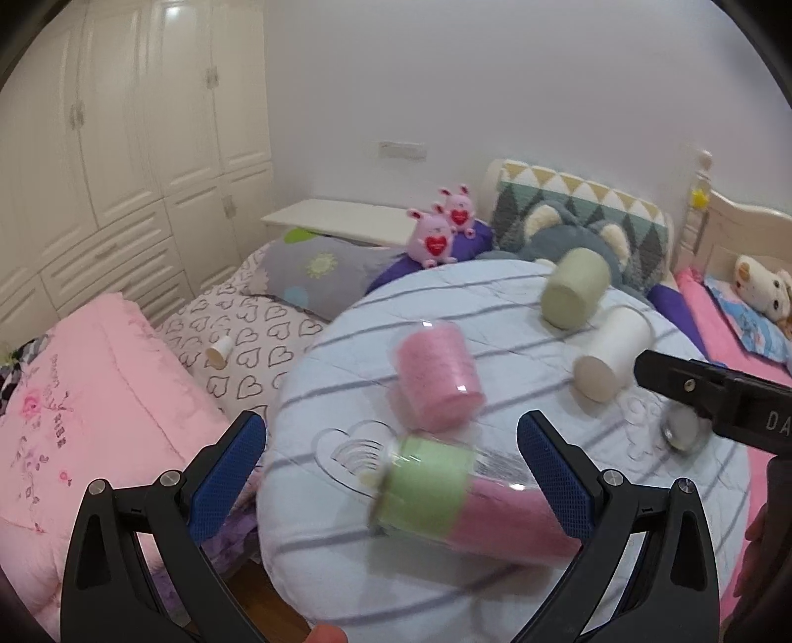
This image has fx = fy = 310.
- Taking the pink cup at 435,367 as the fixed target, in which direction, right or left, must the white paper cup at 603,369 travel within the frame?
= left
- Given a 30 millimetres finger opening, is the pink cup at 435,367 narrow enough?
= No
